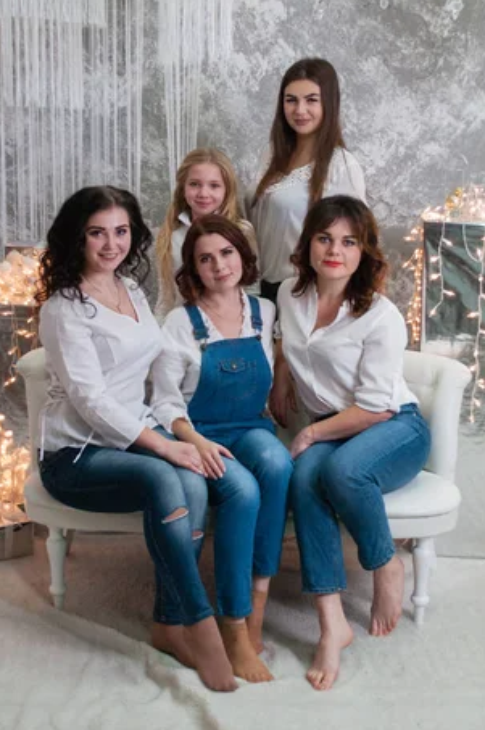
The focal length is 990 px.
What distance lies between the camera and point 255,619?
2.31 metres

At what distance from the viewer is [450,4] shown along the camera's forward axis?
3.37m

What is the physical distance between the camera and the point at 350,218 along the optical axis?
2.40 metres

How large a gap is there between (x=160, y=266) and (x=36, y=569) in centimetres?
95

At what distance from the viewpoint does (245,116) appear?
11.4 ft

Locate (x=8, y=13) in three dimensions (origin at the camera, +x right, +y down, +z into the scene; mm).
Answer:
(-705, -1060, 2937)

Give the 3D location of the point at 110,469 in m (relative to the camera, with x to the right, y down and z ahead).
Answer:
(-0.30, 0.24, 2.25)

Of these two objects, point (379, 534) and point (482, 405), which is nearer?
point (379, 534)

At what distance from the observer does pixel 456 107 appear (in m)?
3.45

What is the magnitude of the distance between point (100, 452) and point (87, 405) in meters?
0.12

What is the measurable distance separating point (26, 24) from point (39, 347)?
1.03m

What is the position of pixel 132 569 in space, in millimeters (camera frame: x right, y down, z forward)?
(-319, 595, 2885)

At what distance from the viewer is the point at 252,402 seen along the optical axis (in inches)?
96.2

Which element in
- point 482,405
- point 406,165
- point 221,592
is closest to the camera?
point 221,592

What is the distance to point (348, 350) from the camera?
2424mm

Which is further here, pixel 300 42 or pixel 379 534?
pixel 300 42

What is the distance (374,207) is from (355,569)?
1346mm

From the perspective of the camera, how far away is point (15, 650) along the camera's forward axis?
2.33 meters

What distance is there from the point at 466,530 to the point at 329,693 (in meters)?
1.01

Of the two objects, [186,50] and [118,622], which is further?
[186,50]

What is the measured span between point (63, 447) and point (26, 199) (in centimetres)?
146

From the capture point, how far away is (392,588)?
7.97 ft

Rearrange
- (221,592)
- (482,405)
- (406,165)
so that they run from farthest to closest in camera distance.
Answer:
(406,165) → (482,405) → (221,592)
